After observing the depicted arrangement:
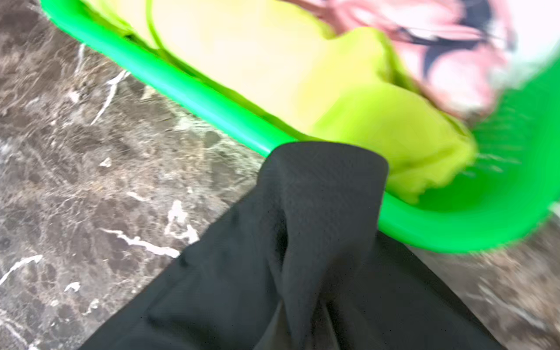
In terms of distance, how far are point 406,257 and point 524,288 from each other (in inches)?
3.41

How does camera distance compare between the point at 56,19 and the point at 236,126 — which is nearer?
the point at 236,126

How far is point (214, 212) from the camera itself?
0.26 metres

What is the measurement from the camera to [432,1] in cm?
15.8

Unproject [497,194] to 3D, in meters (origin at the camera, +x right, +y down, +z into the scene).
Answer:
(0.114, 0.009, 0.149)

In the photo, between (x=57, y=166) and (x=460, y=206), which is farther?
(x=57, y=166)

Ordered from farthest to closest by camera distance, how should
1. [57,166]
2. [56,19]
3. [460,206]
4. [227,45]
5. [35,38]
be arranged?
[35,38]
[57,166]
[56,19]
[227,45]
[460,206]

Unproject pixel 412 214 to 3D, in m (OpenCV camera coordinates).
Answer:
(0.068, 0.018, 0.148)

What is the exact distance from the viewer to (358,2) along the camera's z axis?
18.7cm

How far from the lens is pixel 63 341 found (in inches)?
10.26

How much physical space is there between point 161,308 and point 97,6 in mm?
216

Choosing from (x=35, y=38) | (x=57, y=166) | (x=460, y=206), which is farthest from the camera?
(x=35, y=38)

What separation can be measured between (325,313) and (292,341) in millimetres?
12

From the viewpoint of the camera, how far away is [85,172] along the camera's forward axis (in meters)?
0.29

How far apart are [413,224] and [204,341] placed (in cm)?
17.9

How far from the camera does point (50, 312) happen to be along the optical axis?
0.27 m

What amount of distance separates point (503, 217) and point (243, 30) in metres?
0.17

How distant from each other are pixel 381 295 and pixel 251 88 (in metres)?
0.17

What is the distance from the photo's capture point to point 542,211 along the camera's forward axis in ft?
0.45

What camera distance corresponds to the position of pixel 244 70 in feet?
0.59

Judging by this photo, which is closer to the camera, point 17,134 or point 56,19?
point 56,19

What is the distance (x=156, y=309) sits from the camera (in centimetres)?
24.7

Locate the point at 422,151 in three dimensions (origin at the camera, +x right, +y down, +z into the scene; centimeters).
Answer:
(7.5, -1.2, 15.0)
